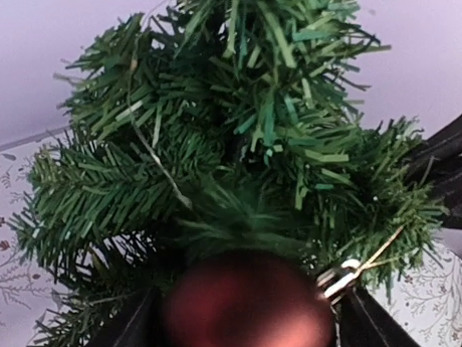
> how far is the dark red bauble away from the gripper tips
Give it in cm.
2.3 cm.
